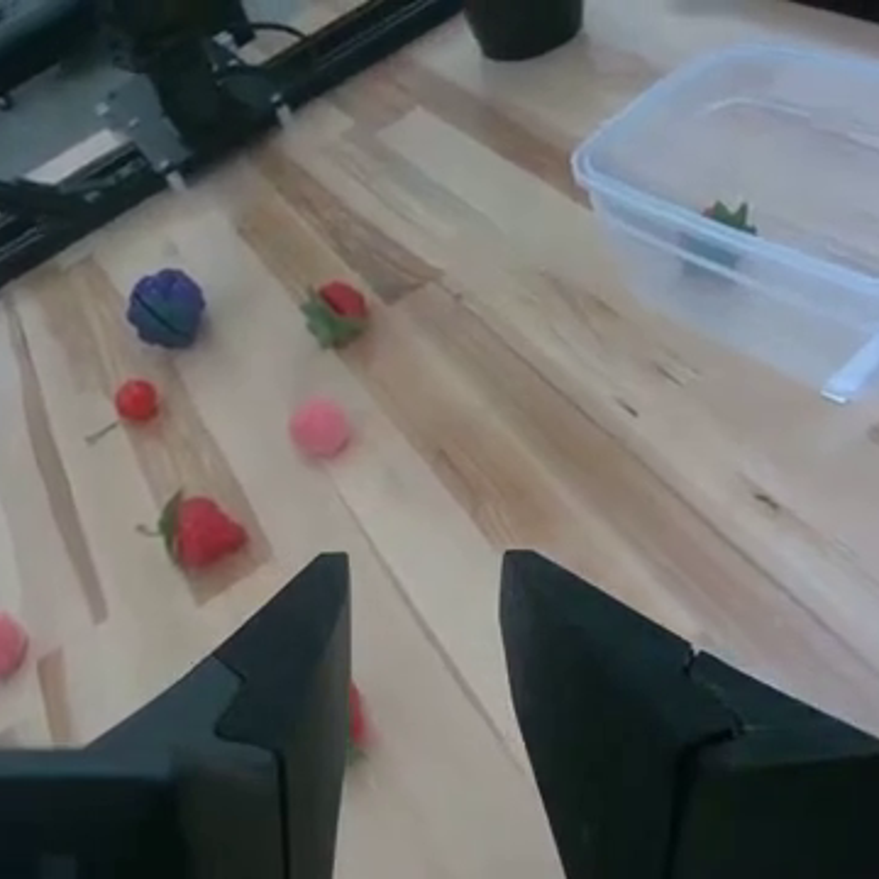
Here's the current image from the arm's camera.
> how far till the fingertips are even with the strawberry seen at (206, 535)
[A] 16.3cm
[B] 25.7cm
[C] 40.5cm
[B]
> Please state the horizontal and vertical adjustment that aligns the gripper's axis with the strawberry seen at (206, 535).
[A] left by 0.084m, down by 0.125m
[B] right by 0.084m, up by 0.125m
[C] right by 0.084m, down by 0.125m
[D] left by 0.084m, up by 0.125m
[A]
